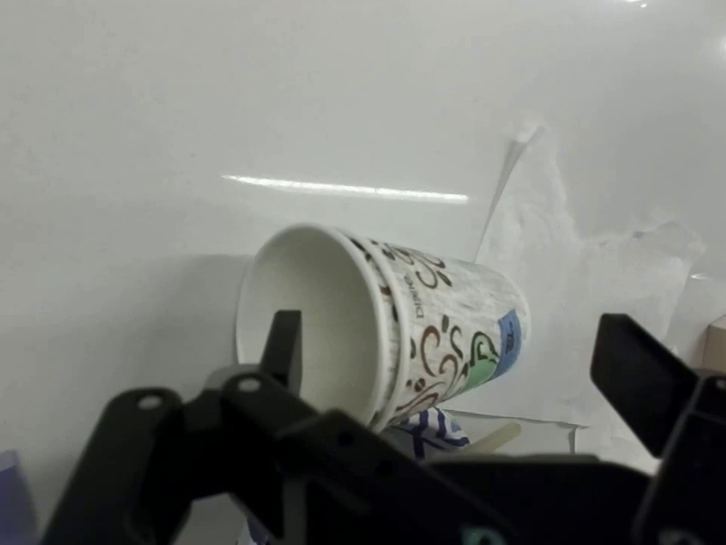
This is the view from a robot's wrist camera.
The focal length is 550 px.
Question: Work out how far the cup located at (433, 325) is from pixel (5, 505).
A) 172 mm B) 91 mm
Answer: A

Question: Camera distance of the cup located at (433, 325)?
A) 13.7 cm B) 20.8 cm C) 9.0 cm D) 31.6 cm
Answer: B

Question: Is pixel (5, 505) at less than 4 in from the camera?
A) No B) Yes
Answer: A

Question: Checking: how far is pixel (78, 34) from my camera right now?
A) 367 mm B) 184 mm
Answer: B

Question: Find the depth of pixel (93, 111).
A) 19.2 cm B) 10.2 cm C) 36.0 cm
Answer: A

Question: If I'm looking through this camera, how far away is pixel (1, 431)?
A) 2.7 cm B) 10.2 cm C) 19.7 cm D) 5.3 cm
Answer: C

